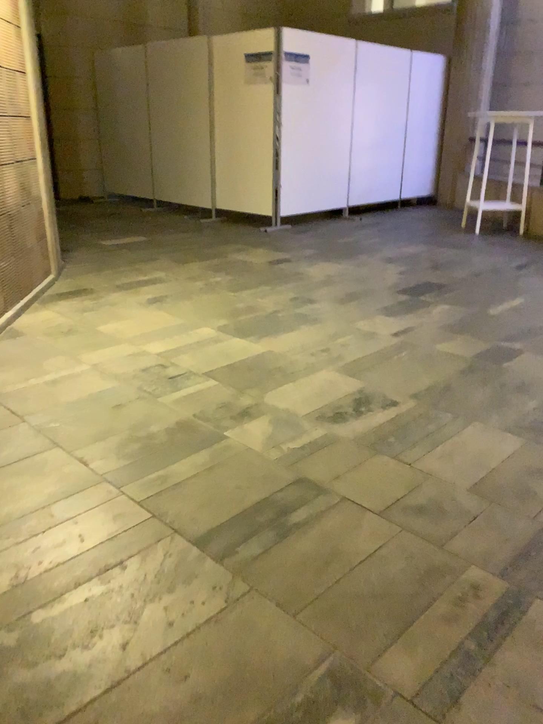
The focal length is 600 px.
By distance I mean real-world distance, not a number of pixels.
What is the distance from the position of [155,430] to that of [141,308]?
1.63 metres

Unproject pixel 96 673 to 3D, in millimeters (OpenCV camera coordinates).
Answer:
(-351, 643, 1210)

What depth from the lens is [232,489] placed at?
6.08 feet

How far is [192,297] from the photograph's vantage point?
395cm

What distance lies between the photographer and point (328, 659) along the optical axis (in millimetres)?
1249

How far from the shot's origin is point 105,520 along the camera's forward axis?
1.69 m

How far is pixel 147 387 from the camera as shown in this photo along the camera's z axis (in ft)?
8.41

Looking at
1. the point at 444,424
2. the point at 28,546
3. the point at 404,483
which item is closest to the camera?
the point at 28,546

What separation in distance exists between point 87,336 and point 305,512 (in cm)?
187

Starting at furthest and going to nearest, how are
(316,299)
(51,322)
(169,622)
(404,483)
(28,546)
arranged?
(316,299)
(51,322)
(404,483)
(28,546)
(169,622)

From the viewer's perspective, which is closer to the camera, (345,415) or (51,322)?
(345,415)

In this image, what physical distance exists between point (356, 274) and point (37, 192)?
2330 mm

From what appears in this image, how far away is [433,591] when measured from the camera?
56.6 inches

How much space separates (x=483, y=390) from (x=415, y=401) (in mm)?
332

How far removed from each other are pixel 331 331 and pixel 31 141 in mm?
2013

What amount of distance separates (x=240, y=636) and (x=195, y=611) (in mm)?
130

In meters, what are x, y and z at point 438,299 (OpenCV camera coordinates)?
(1.11, -0.36, 3.97)

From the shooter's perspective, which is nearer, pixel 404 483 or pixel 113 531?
pixel 113 531

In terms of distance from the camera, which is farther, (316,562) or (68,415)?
(68,415)

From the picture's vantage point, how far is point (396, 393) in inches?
101

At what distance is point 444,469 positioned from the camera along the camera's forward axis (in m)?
1.97

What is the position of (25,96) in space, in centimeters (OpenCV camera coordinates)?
(-133, -141, 327)

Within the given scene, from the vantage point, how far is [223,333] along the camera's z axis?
128 inches
